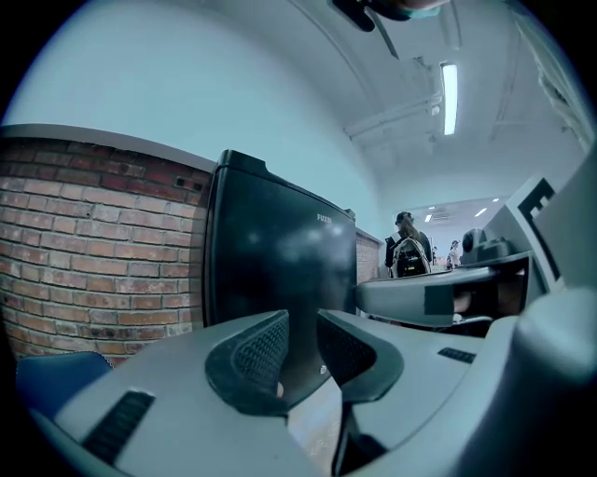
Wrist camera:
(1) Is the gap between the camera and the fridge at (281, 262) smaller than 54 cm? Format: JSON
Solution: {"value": true}
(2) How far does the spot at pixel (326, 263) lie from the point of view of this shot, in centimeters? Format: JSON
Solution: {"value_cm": 30.4}
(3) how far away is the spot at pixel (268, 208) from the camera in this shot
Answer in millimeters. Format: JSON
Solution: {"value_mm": 206}
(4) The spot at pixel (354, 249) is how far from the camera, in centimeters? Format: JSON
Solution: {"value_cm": 41.0}
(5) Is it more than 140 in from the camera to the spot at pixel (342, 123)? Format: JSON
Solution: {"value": false}
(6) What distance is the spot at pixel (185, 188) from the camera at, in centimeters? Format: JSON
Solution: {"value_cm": 46.8}
